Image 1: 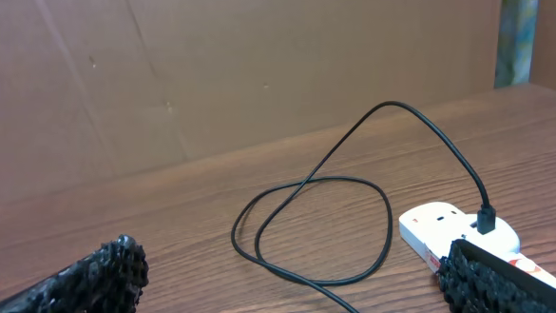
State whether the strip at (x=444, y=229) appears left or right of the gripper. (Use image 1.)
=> right
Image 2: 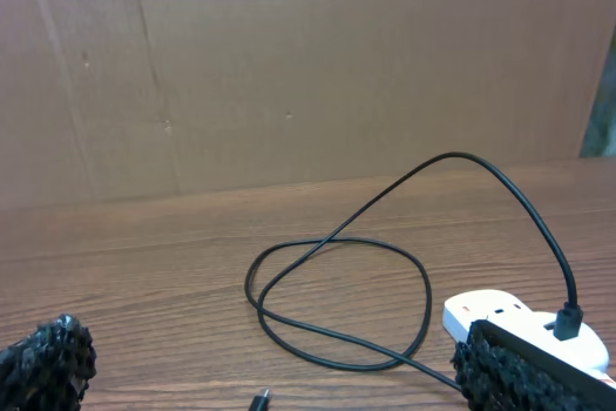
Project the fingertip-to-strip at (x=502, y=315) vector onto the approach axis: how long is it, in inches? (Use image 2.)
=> 6.5 inches
